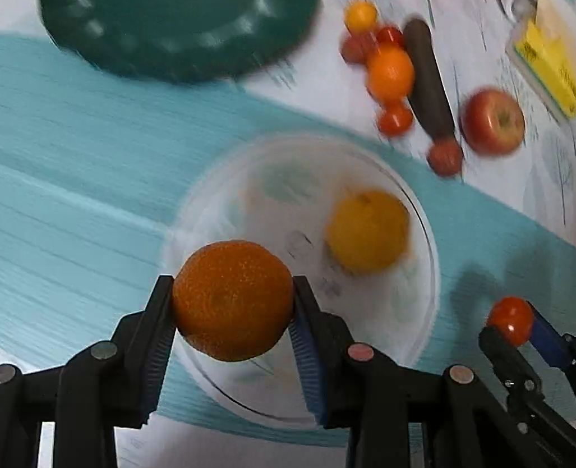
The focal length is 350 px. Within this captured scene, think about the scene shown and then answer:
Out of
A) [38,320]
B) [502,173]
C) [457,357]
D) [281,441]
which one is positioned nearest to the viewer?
[38,320]

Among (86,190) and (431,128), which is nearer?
(86,190)

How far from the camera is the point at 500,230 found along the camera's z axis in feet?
0.936

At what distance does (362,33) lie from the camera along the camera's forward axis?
0.803 feet

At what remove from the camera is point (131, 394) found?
0.067 meters

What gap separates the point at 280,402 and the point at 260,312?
0.134 metres

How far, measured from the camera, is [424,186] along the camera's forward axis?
0.264 metres

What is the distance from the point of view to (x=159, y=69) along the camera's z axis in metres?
0.190

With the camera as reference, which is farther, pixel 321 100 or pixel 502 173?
pixel 502 173

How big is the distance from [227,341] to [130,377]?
3.5cm

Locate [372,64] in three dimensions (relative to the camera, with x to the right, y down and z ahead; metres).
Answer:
(0.069, -0.125, 0.234)

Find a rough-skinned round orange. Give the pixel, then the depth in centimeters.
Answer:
(232, 299), 9.8 centimeters

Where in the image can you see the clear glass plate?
[421,224]

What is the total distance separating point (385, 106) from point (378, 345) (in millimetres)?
176

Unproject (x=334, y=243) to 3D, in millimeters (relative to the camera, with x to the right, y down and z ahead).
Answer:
(28, 6, 204)

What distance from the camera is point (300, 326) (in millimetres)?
103

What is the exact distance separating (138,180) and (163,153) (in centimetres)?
2.4

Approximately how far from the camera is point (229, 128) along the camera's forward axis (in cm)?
22.4

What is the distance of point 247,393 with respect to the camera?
0.199 m
